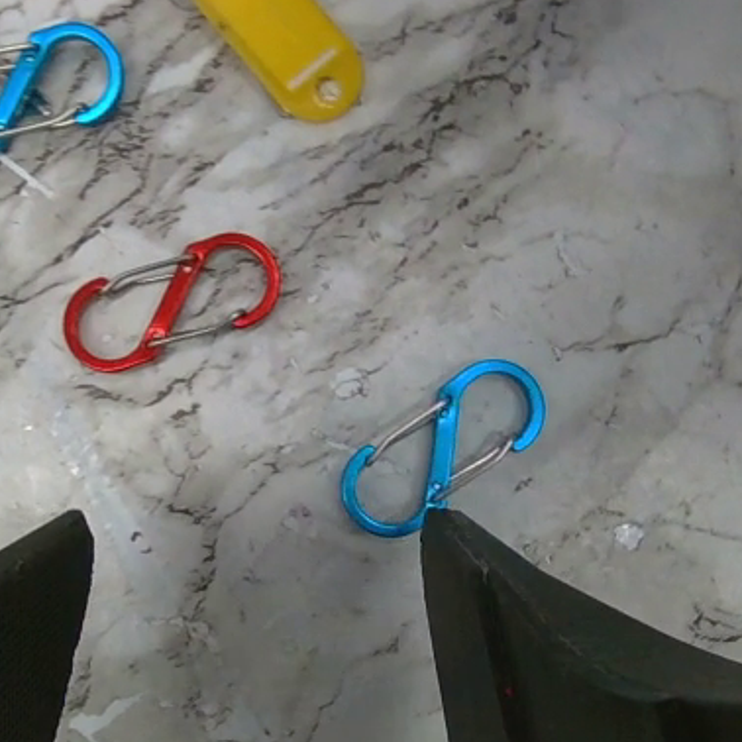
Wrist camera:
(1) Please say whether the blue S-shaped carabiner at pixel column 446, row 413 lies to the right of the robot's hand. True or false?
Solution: true
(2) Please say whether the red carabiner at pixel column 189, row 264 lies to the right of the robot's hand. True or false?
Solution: false
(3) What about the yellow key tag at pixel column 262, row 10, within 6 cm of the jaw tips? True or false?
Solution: false
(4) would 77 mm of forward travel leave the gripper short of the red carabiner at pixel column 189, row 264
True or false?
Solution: false
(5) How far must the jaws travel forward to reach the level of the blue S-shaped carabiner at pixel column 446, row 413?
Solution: roughly 0.033 m
